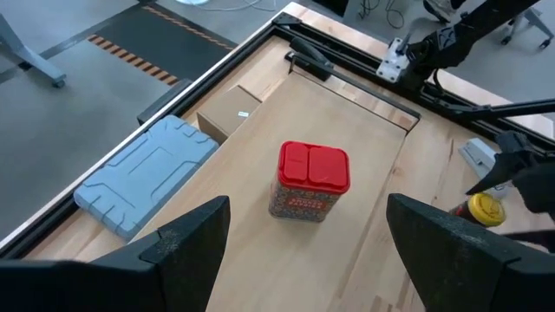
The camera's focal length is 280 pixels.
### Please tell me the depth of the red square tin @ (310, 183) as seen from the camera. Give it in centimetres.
24.7 cm

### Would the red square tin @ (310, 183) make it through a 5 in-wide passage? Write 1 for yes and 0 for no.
1

